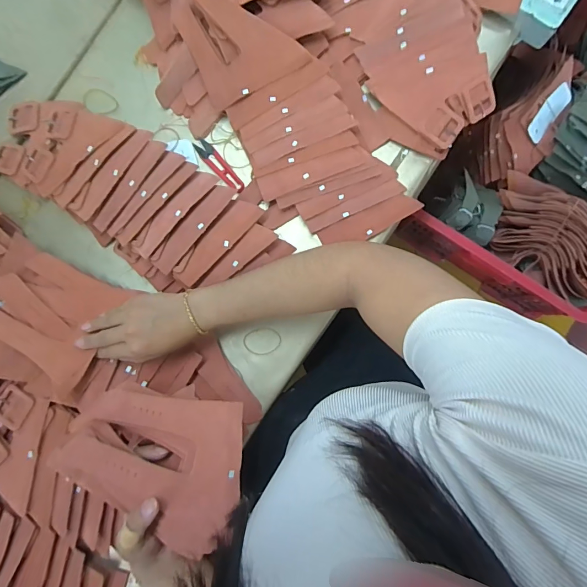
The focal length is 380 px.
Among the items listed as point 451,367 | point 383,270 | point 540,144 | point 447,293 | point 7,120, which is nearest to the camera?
point 451,367

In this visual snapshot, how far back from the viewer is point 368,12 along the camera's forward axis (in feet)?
1.760

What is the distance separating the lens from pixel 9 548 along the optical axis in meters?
0.509

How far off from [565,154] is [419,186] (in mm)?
390

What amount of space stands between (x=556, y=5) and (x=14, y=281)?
0.821 meters

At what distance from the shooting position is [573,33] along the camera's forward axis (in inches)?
31.22

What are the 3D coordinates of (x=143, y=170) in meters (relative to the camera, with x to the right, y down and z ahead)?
(-0.198, -0.162, 0.507)

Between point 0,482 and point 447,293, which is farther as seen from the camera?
point 0,482

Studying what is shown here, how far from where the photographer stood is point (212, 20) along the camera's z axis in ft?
1.635

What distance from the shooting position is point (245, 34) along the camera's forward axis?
1.627 ft

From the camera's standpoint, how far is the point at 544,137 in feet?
2.413

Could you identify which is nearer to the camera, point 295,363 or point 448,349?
point 448,349

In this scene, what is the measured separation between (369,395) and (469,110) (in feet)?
1.419

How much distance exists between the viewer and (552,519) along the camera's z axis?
0.162 m

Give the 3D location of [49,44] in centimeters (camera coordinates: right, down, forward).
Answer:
(-35.9, -36.7, 56.6)

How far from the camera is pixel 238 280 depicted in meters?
0.436

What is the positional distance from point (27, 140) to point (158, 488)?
511 mm

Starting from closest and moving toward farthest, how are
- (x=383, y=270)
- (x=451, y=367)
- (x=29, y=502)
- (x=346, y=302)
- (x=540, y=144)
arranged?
(x=451, y=367) → (x=383, y=270) → (x=346, y=302) → (x=29, y=502) → (x=540, y=144)

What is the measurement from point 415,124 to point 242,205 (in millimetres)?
265

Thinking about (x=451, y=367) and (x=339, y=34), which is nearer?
(x=451, y=367)

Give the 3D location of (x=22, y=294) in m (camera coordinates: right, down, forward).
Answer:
(-0.351, 0.002, 0.498)

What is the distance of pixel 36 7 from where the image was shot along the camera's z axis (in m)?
0.572

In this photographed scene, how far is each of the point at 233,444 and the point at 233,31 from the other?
1.643 ft
